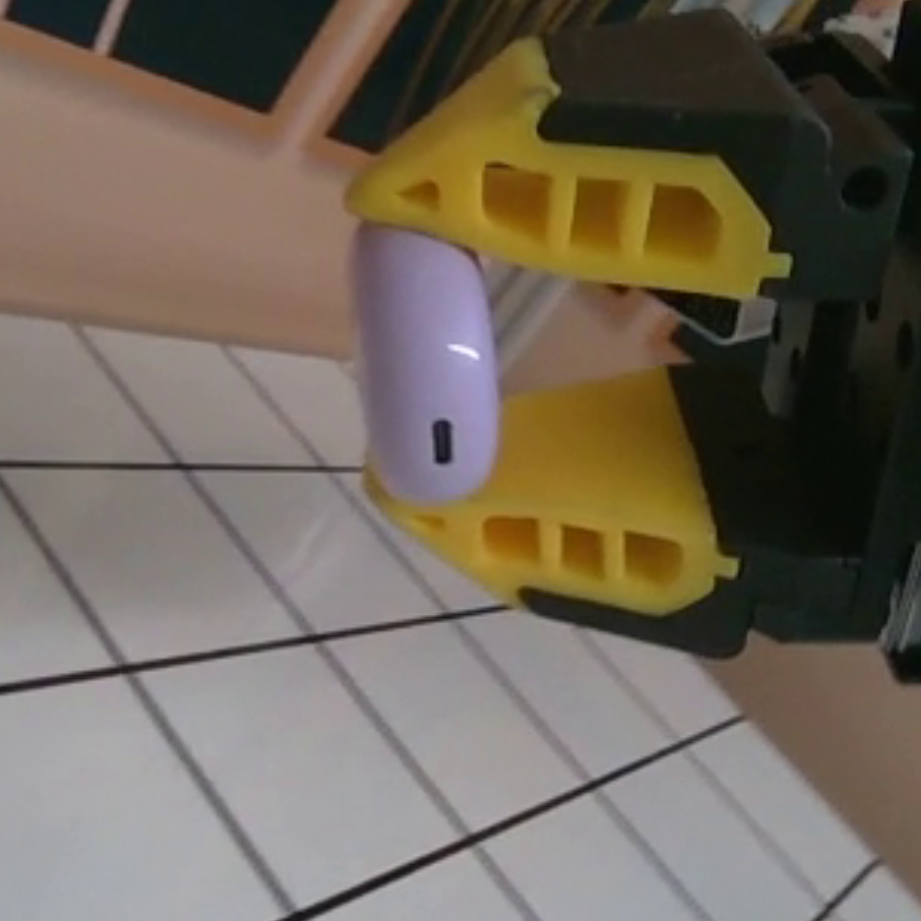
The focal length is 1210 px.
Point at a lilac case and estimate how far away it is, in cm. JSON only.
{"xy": [425, 367], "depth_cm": 17.8}
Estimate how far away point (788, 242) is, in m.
0.161
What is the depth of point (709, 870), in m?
0.524
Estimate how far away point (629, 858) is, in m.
0.494
